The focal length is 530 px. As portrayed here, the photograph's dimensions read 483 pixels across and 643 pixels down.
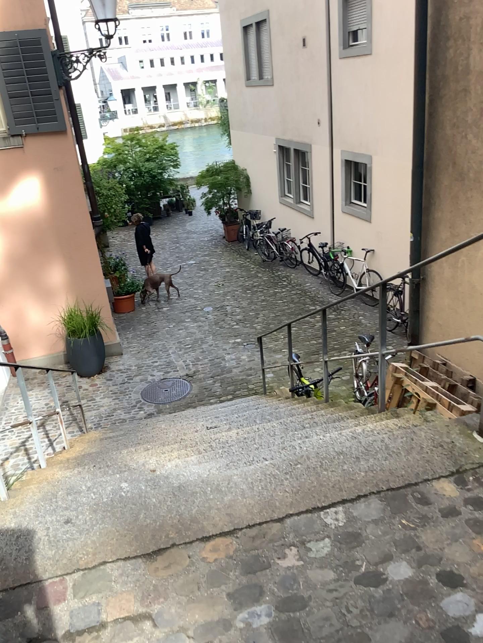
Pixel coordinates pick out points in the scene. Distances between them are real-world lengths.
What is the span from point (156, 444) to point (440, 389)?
244cm

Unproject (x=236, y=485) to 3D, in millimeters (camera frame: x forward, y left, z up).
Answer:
(2107, 15, -673)

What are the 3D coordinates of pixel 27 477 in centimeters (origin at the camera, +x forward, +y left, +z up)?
(310, 123, -94)

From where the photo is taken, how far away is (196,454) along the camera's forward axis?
9.77 feet

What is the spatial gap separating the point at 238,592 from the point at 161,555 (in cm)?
33

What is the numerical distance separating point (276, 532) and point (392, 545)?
0.40 m

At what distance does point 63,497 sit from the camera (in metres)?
2.28

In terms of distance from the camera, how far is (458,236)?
4.32 metres

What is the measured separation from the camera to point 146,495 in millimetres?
2146

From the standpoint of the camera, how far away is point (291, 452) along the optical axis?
2369 mm

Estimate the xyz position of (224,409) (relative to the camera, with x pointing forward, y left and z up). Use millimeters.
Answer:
(4484, 138, -798)

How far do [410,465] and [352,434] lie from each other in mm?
466

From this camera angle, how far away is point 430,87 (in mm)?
4469

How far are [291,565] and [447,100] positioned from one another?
12.8 ft

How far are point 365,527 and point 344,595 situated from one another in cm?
29

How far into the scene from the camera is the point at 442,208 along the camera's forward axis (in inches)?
183

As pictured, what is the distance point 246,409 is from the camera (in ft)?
14.1

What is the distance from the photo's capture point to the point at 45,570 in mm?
1843
